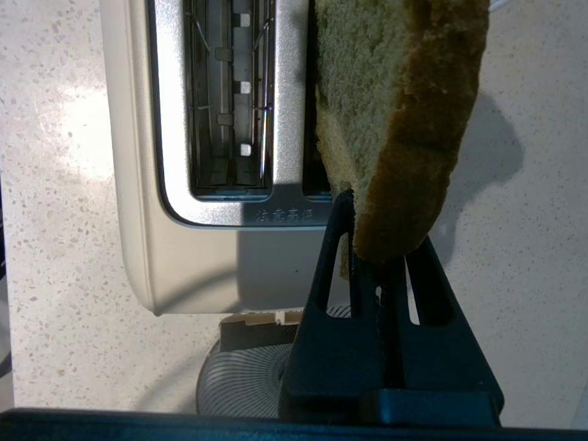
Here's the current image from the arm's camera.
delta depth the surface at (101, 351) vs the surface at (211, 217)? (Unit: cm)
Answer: 18.2 cm.
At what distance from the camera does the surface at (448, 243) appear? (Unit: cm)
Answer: 36.5 cm.
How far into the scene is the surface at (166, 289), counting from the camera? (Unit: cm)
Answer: 15.9 cm.
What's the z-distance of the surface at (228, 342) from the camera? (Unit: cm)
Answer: 18.8 cm.
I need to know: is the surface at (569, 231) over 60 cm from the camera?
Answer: No.
